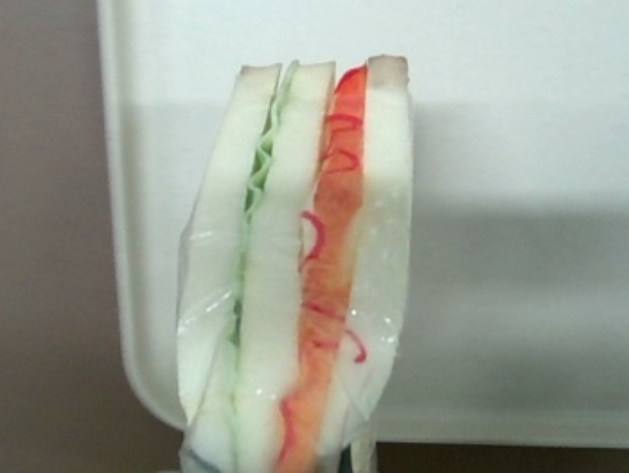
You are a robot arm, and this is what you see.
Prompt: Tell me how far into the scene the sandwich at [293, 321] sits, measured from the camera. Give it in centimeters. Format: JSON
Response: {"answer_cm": 14.0}

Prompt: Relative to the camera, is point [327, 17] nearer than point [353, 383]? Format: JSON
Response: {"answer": false}

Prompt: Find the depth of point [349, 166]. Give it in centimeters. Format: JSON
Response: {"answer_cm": 16.5}

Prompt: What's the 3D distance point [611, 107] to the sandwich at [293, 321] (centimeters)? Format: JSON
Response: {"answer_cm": 16.8}

